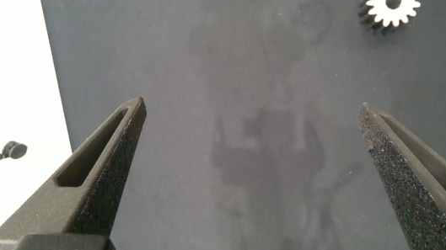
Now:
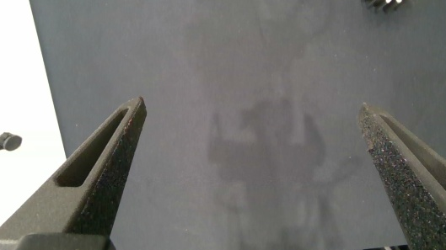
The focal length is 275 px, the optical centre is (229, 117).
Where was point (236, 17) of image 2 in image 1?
[241, 37]
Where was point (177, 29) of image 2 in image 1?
[184, 48]
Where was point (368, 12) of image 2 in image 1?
[366, 33]
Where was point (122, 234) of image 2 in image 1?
[128, 245]
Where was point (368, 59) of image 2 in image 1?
[367, 78]
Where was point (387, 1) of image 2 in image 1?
[384, 25]
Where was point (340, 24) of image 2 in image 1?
[340, 45]
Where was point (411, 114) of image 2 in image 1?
[410, 131]
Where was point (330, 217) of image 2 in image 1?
[332, 231]
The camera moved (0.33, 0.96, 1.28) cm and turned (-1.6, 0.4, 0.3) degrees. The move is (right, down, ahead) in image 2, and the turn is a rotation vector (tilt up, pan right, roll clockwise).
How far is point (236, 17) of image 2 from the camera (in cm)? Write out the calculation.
Match in image 1: (241, 37)
Lens distortion: small
Without the rotation = (241, 37) rotated by (1.6, -0.4, -0.3) degrees = (239, 29)
Parallax in y = 29 - 17 = 12 px
Pixels from centre = 29 - 117 = -88 px
Depth = (focal length * move down - pixels from centre * move ahead) / parallax = (275 * 0.96 - (-88) * 1.28) / 12 = (264 - (-112.64)) / 12 = 376.64 / 12 = 31.4 cm
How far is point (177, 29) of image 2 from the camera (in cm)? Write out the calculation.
Match in image 1: (184, 48)
Lens distortion: small
Without the rotation = (184, 48) rotated by (1.6, -0.4, -0.3) degrees = (181, 40)
Parallax in y = 40 - 29 = 11 px
Pixels from centre = 40 - 117 = -77 px
Depth = (focal length * move down - pixels from centre * move ahead) / parallax = (275 * 0.96 - (-77) * 1.28) / 11 = (264 - (-98.56)) / 11 = 362.56 / 11 = 33.0 cm
